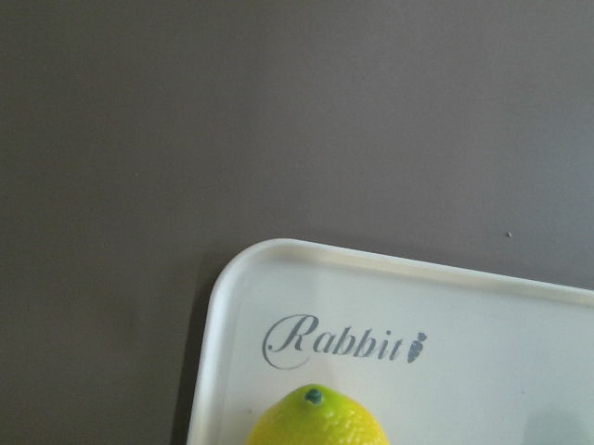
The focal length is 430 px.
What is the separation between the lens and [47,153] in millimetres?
192

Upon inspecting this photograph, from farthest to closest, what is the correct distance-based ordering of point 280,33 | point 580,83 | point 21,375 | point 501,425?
point 580,83, point 501,425, point 280,33, point 21,375

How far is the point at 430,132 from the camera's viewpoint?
241 mm

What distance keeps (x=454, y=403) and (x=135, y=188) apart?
20.2 centimetres

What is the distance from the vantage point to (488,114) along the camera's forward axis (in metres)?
0.251

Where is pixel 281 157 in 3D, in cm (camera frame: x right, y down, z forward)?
(-0.8, -3.5, 21.9)

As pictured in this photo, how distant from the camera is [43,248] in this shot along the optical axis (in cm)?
19.1

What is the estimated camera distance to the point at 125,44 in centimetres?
20.2

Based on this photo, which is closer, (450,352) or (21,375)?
(21,375)

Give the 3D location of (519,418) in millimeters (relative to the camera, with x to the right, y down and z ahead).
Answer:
(128, 112, 248)

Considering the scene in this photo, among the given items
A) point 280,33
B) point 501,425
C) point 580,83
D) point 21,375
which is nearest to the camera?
point 21,375

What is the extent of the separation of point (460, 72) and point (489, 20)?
0.039 meters

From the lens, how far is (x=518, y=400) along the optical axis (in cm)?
24.9

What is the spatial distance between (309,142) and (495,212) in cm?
11.8

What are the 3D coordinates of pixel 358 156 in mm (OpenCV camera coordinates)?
(33, -37, 230)

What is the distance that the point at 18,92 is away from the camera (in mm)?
190

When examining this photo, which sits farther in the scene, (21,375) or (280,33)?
(280,33)

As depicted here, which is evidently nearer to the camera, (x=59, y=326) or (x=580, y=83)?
(x=59, y=326)

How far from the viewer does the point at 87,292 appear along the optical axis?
19.5cm

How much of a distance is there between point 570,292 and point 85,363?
266 mm

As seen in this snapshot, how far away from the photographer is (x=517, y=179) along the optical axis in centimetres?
25.5

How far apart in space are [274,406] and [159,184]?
0.371ft

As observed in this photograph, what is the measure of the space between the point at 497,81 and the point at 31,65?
0.245 metres
